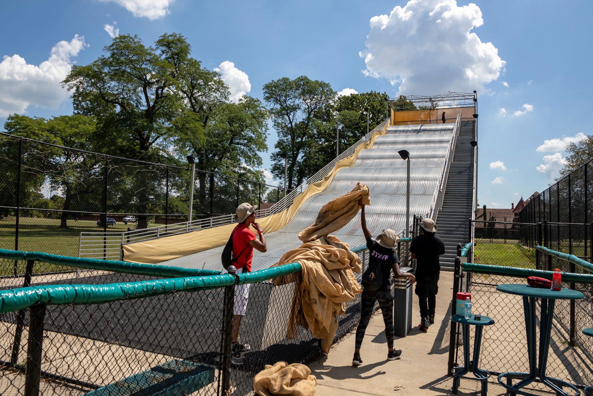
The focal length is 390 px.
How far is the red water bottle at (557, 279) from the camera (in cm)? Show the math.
Edge pixels: (557, 268), (556, 291)
True size ≈ 22.7 cm
Apparent size = √((557 − 556)² + (291 − 268)²) = 23 px
Depth = focal length × true size ÷ apparent size = 390 × 22.7 ÷ 23 = 384.9 cm
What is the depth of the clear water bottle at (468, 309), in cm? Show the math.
Edge pixels: (468, 297), (468, 319)
True size ≈ 23.8 cm
Apparent size = 319 − 297 = 22 px
Depth = focal length × true size ÷ apparent size = 390 × 23.8 ÷ 22 = 421.9 cm
